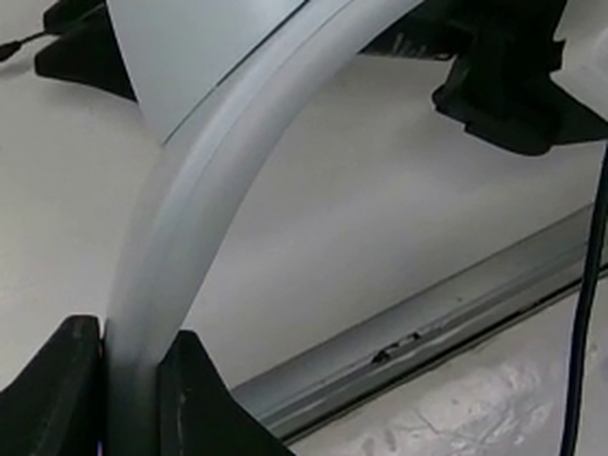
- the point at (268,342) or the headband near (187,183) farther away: the point at (268,342)
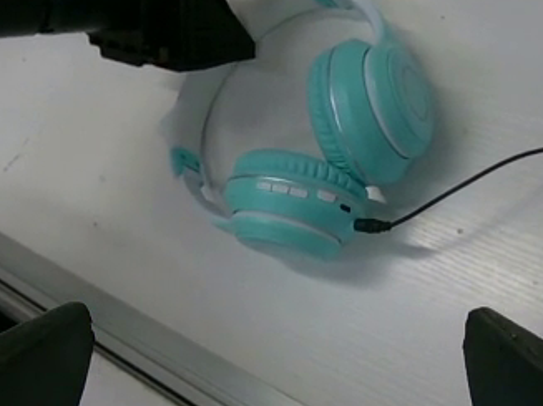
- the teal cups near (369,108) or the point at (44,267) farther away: the point at (44,267)
